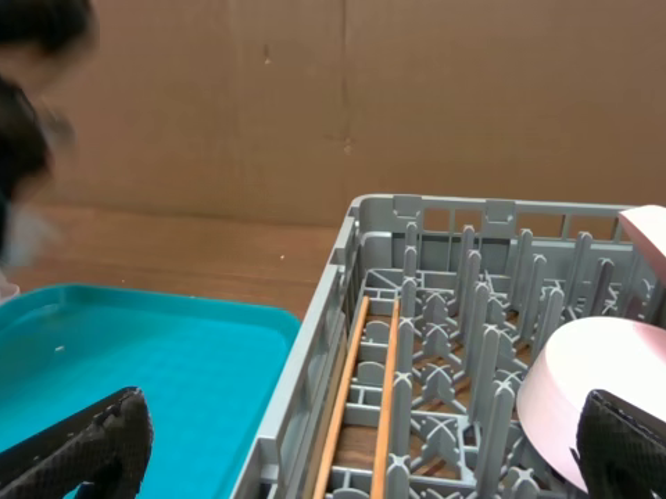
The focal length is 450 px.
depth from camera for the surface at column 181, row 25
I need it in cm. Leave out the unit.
59
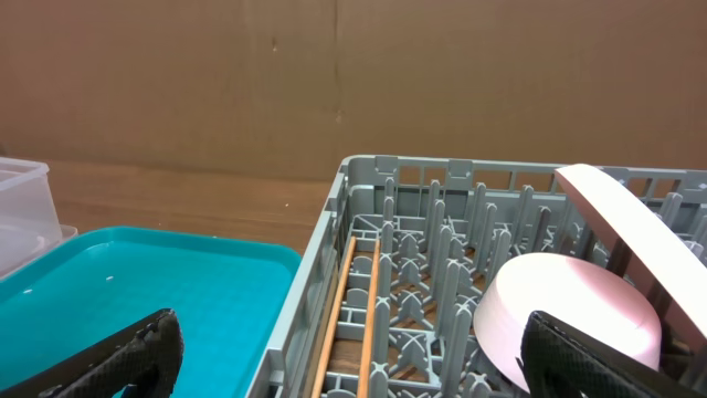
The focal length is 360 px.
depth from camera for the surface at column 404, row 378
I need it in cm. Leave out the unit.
28
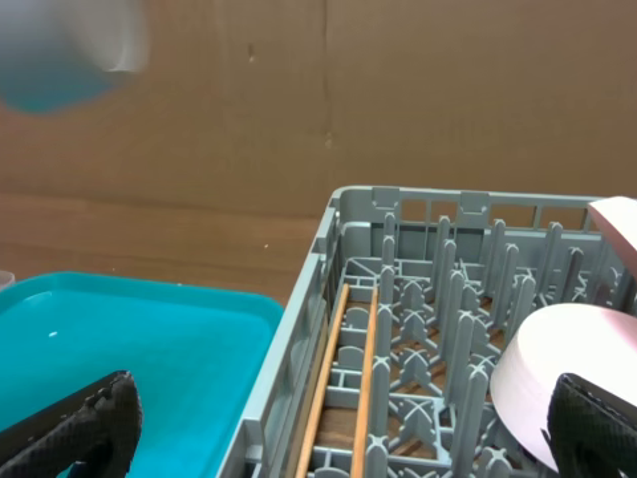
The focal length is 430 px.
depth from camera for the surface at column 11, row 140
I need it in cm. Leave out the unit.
74
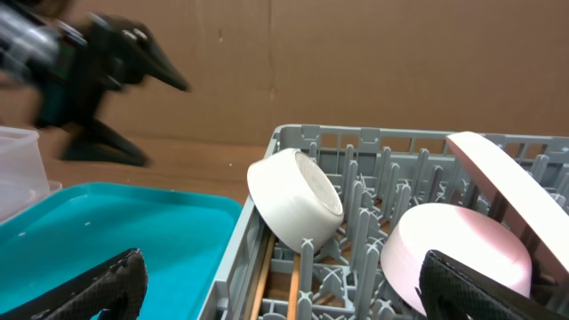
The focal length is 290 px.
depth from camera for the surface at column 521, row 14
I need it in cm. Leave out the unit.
47
